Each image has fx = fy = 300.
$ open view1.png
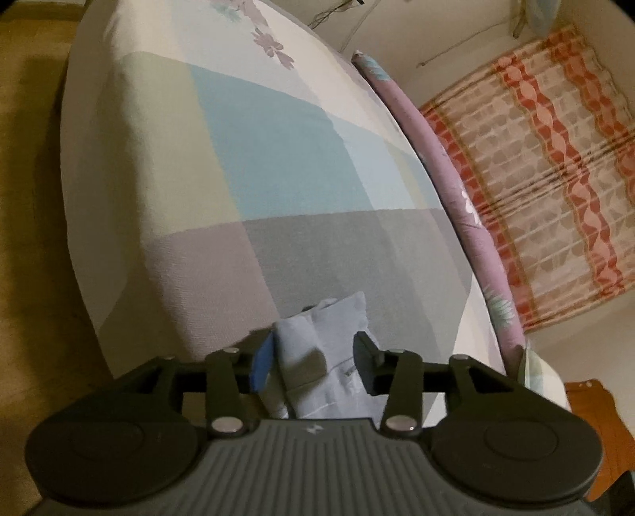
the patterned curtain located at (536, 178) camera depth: 73 in
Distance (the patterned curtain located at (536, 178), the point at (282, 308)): 104 in
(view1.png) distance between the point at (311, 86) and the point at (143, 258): 16 in
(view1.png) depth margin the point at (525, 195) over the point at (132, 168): 72 in
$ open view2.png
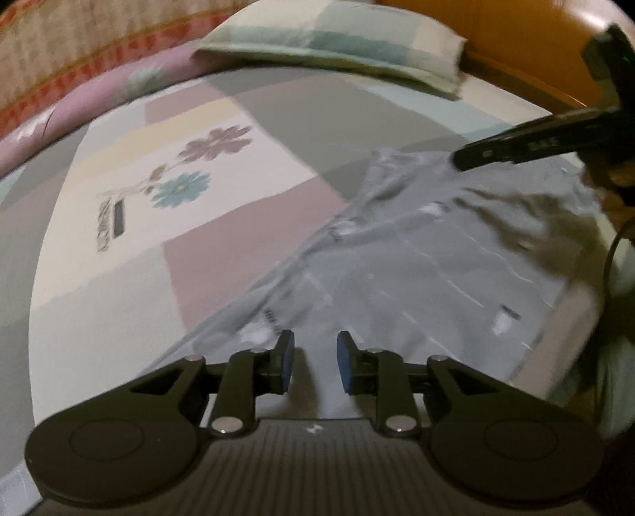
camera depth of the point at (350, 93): 19 in
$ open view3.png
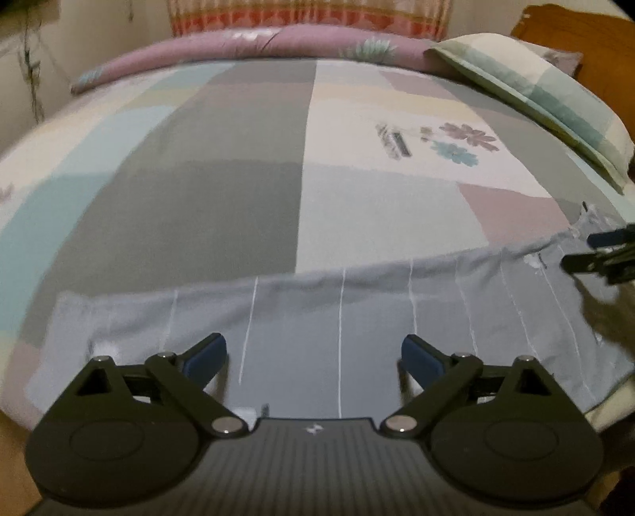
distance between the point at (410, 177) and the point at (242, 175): 7 in
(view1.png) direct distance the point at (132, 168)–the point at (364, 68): 44 in
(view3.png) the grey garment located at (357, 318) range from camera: 7 in
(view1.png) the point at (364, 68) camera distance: 37 in
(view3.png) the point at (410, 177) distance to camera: 11 in
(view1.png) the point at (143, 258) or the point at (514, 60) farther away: the point at (514, 60)
